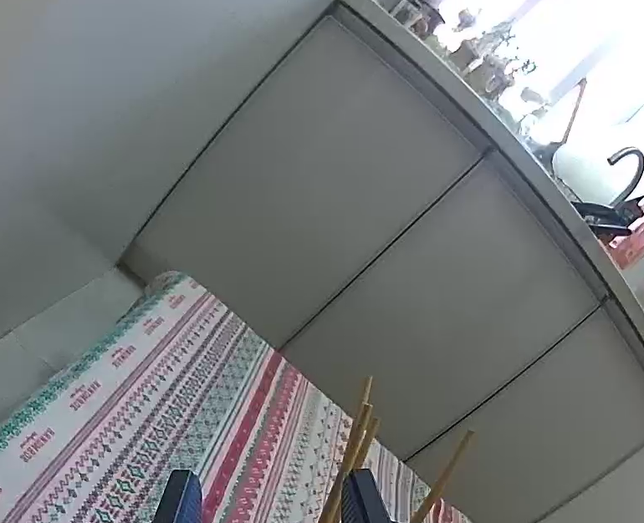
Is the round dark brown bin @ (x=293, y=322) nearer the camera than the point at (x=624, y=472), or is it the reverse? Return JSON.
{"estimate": null}
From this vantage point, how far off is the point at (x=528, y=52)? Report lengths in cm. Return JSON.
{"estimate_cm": 148.3}
